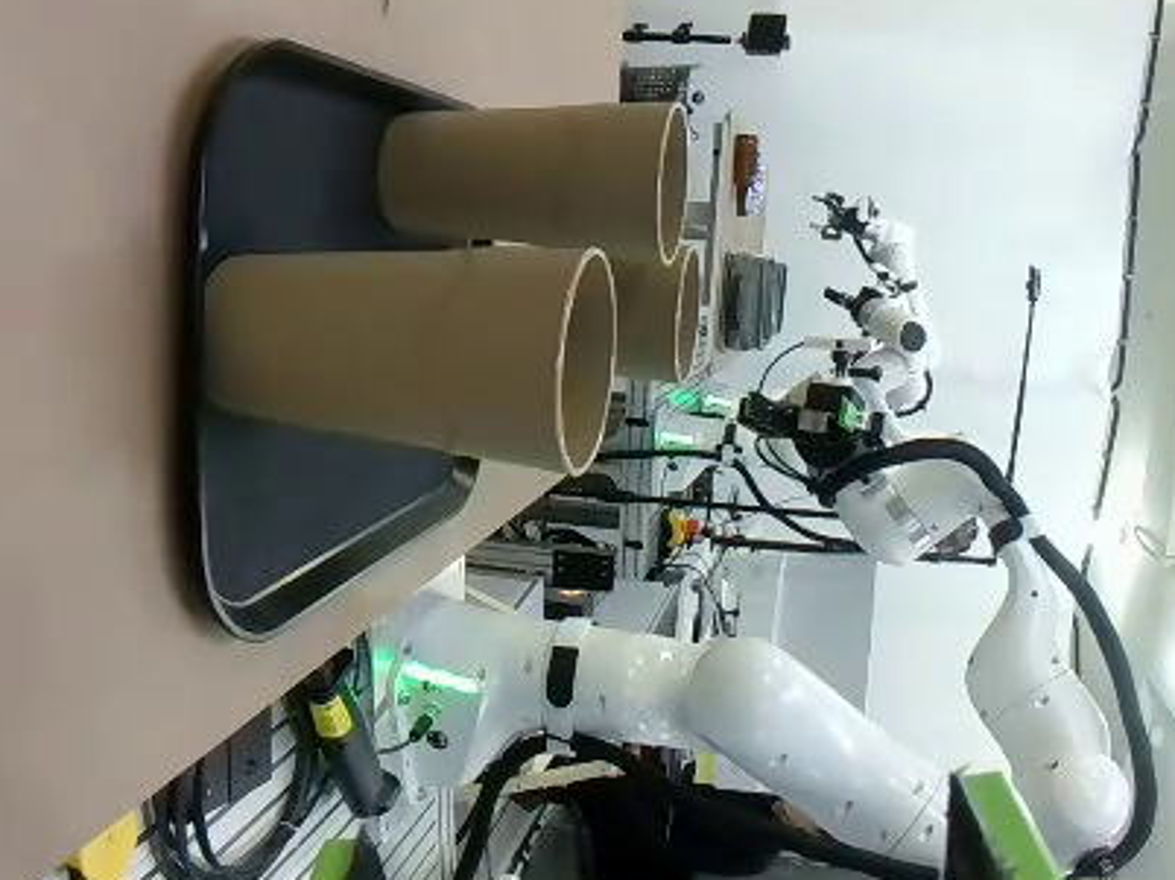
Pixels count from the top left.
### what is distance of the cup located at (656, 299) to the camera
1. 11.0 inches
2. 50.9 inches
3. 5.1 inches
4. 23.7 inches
4.

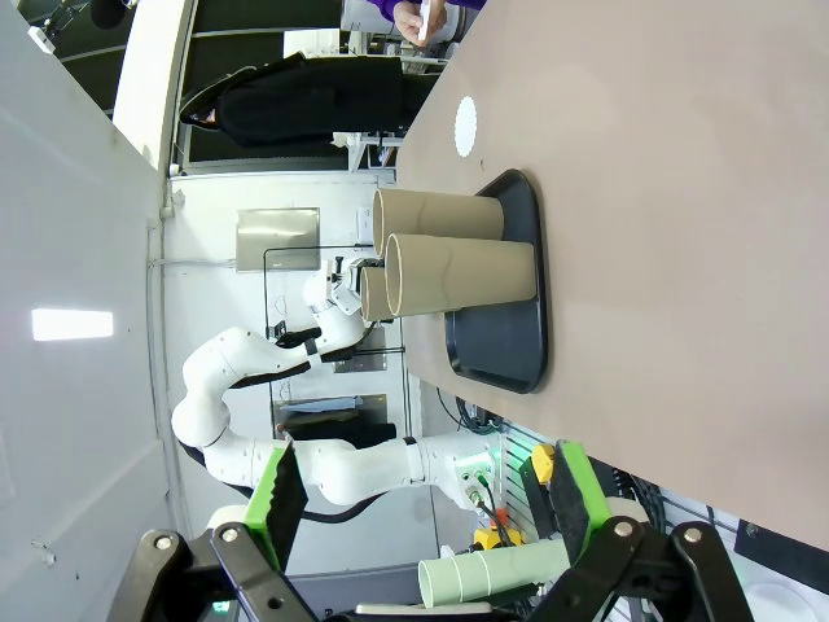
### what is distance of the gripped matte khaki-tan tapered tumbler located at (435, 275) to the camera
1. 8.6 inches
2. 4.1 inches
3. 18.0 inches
3.

